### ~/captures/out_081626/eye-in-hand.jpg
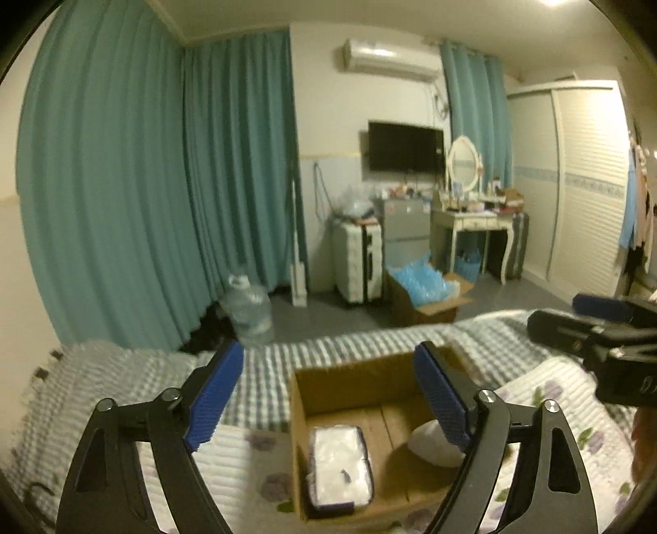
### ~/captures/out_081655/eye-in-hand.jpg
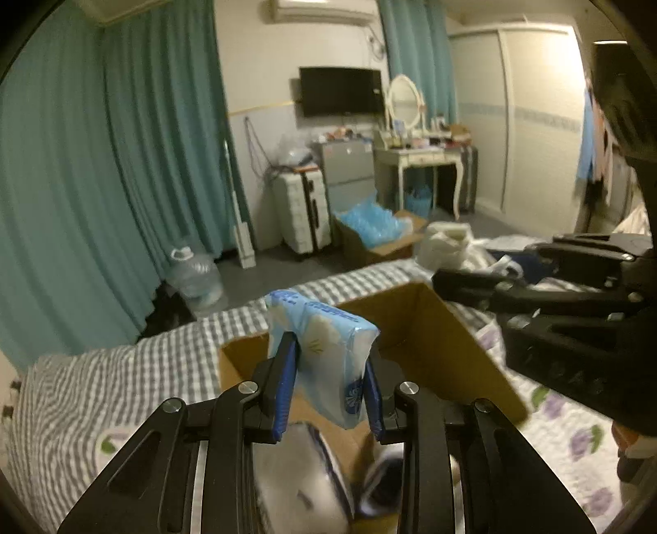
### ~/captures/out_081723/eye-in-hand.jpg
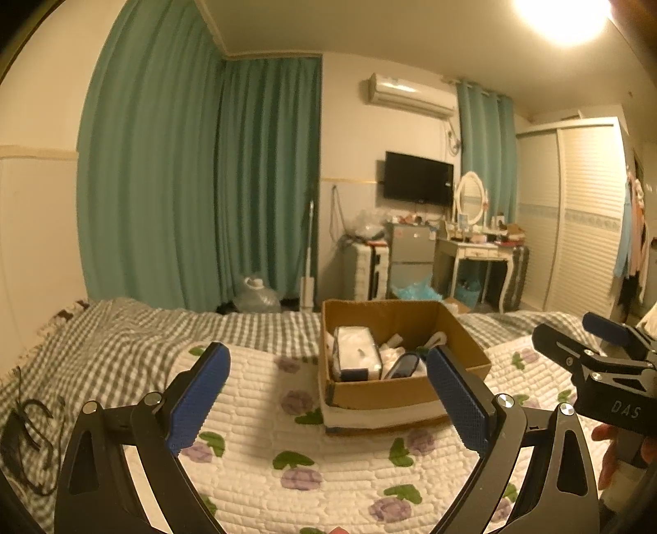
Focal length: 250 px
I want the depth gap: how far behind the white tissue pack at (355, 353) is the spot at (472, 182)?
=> 1.79m
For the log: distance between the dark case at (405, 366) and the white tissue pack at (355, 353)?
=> 0.06m
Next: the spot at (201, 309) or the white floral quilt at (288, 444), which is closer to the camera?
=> the white floral quilt at (288, 444)
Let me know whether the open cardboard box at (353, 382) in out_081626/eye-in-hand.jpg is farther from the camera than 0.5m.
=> no
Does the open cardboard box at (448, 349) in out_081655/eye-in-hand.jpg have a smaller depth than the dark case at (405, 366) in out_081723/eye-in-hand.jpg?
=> yes
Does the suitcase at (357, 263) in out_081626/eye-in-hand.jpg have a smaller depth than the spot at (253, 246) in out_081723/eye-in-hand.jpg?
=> yes
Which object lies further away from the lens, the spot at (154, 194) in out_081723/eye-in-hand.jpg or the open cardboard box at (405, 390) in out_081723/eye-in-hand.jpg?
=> the spot at (154, 194) in out_081723/eye-in-hand.jpg
